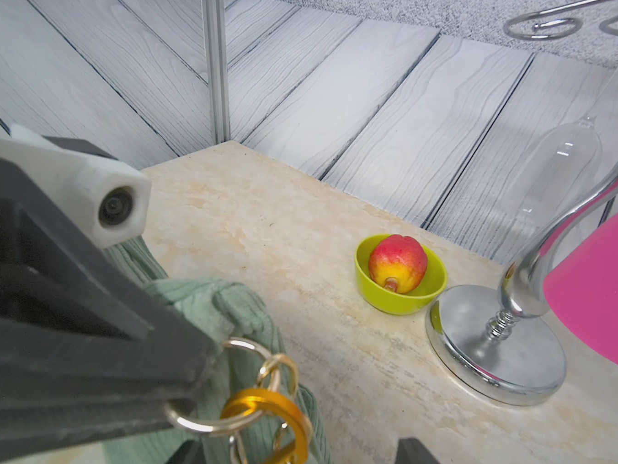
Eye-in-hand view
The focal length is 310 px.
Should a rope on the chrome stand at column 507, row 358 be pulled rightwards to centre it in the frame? no
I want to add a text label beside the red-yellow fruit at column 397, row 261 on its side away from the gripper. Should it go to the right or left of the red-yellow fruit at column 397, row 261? right
